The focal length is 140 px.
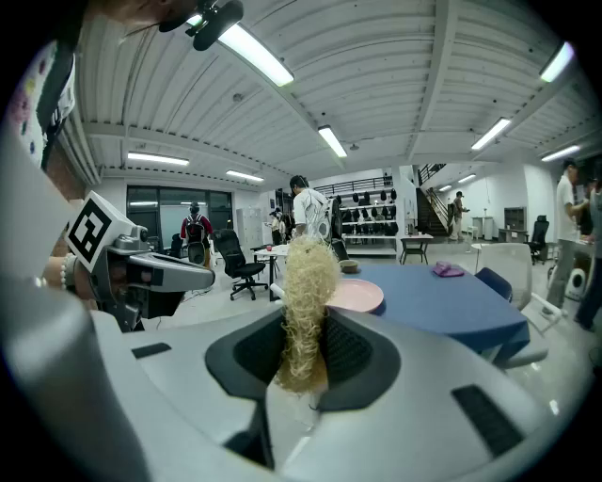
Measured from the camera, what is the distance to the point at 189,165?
2.894 m

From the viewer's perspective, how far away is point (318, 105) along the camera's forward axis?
1.694 m

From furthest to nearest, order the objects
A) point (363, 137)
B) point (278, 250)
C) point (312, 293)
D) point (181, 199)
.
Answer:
point (181, 199)
point (363, 137)
point (278, 250)
point (312, 293)

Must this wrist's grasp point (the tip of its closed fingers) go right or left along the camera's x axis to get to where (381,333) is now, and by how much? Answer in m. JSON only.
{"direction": "right", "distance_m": 0.041}

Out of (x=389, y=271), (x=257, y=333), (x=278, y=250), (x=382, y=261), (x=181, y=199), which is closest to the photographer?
(x=257, y=333)

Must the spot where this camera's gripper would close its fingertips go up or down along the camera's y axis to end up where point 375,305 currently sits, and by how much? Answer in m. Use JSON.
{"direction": "down", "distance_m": 0.158}

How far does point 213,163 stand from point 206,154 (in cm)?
86.3

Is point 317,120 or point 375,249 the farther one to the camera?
point 375,249

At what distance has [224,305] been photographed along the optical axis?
178.5cm

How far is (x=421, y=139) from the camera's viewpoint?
2.116 metres

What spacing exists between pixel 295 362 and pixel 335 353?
0.033m

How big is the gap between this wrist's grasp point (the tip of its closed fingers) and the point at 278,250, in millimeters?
1753

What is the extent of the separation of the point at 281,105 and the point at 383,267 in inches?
94.69

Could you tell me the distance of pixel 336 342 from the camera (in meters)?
0.079

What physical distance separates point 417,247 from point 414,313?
3176 millimetres

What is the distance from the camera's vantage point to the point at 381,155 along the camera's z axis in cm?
329.4

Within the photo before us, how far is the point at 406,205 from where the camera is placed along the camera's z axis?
14.152 feet

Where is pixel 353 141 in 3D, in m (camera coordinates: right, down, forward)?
(0.968, -1.925, 2.489)

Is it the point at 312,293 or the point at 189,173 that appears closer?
the point at 312,293

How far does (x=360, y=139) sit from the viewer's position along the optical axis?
2384 mm

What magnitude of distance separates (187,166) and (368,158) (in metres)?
4.999

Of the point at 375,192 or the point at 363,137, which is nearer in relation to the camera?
the point at 363,137

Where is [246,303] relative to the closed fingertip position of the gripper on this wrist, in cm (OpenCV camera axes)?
(-84.0, 92.0, 173.6)

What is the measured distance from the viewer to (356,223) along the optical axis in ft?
11.963

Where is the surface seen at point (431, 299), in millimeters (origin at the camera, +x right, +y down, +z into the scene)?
(437, 222, 371)

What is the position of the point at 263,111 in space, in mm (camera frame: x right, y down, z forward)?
(-638, -1904, 1698)

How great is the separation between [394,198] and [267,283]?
340.7cm
